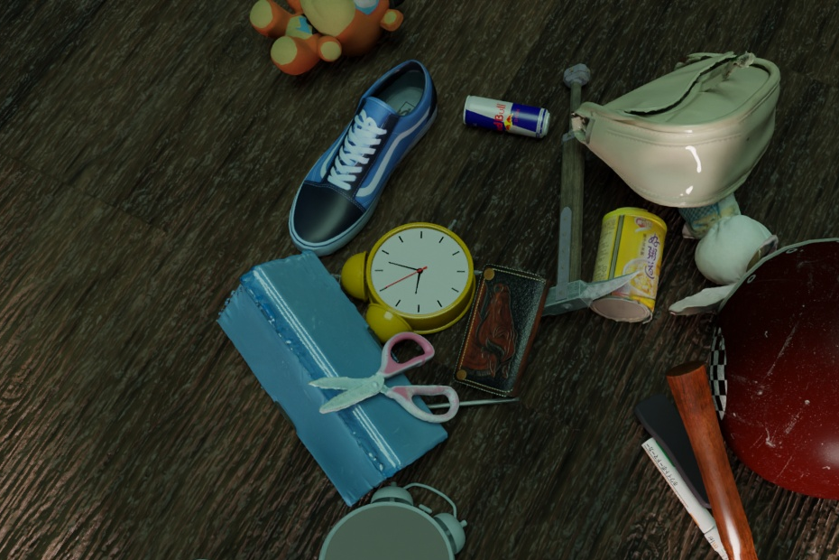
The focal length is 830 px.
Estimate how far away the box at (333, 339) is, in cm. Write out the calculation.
Edges: (253, 268), (399, 471)
True size across the line of sight ≈ 24.2 cm
Size in pixels = √((399 − 253)² + (471 − 268)²) = 250 px
Distance from the camera = focal length × true size / size in pixels = 830 × 24.2 / 250 = 80.3 cm
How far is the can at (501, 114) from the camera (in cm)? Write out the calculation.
Edges: (463, 110), (549, 124)
True size across the line of sight ≈ 9.7 cm
Size in pixels = √((549 − 463)² + (124 − 110)²) = 87 px
Distance from the camera = focal length × true size / size in pixels = 830 × 9.7 / 87 = 92.5 cm
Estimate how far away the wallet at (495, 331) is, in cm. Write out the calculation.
Edges: (518, 270), (483, 391)
True size across the line of sight ≈ 12.5 cm
Size in pixels = √((518 − 483)² + (391 − 270)²) = 126 px
Distance from the camera = focal length × true size / size in pixels = 830 × 12.5 / 126 = 82.3 cm
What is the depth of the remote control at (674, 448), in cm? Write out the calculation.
Edges: (636, 405), (710, 506)
True size across the line of sight ≈ 12.1 cm
Size in pixels = √((710 − 636)² + (506 − 405)²) = 125 px
Distance from the camera = focal length × true size / size in pixels = 830 × 12.1 / 125 = 80.3 cm
